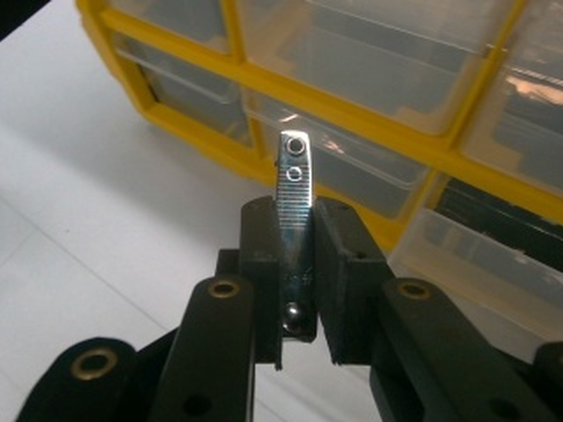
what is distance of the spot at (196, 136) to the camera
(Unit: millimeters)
318 mm
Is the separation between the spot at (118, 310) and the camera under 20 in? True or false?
true
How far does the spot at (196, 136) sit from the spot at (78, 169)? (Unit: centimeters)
12.2 cm
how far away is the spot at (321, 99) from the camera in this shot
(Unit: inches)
7.9 in
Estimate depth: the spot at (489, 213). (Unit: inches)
10.4 in
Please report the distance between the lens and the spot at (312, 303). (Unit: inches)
3.6 in
